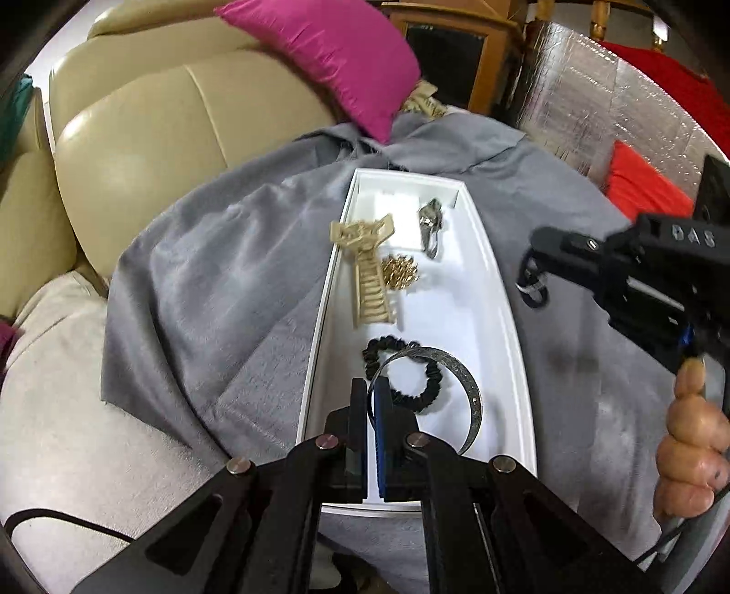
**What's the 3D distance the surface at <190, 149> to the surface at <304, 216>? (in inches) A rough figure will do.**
About 7in

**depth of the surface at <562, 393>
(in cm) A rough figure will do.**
About 19cm

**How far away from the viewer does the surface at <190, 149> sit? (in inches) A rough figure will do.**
About 10in

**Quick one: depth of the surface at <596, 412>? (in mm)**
About 177mm

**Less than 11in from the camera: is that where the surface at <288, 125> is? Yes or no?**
No

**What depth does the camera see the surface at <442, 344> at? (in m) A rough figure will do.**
About 0.21m

